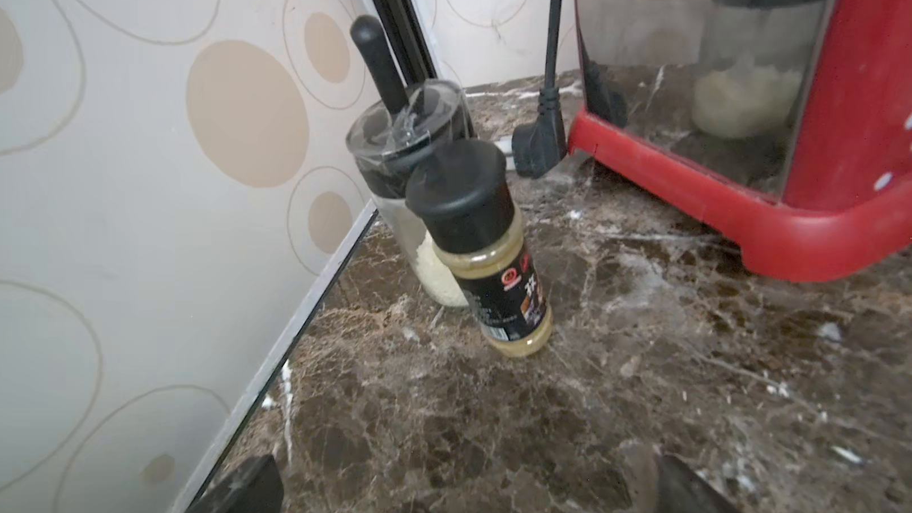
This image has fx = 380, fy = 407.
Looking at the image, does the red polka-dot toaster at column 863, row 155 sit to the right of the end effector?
yes
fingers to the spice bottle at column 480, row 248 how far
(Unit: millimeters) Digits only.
79
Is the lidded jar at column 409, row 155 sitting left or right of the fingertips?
left
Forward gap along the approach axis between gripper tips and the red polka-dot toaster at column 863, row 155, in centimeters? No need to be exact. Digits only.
7
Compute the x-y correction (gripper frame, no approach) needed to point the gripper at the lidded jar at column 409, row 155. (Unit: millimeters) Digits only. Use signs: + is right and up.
[-23, 50]
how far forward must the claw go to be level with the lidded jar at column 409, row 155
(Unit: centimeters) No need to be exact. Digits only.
11
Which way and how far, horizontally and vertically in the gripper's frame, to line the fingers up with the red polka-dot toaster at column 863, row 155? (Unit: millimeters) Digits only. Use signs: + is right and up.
[142, 58]
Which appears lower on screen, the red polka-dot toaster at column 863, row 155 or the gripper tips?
the gripper tips
